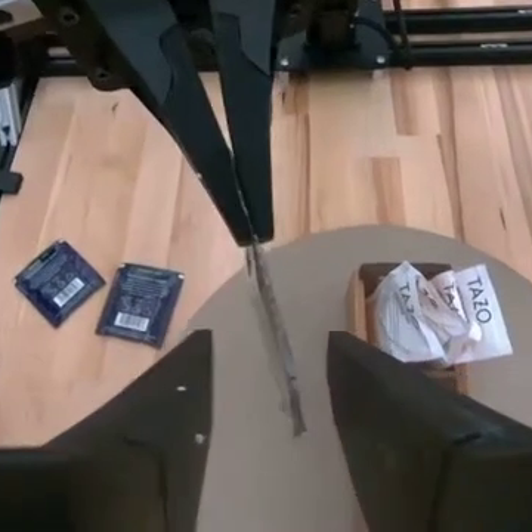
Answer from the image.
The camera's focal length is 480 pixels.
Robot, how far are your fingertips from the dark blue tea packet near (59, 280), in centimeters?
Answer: roughly 40.1 cm
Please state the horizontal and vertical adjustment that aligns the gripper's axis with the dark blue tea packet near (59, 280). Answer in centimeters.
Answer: 17.8 cm to the left, 11.8 cm down
